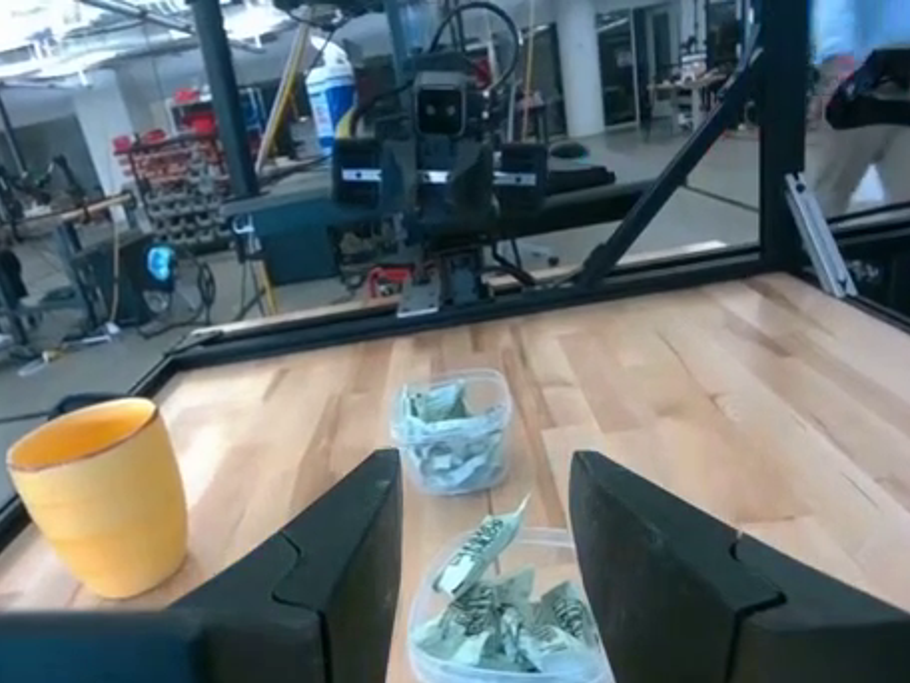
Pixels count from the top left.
- length of the orange cup (centimetres): 10.5
- the orange cup distance from viewpoint (centimetres): 31.4
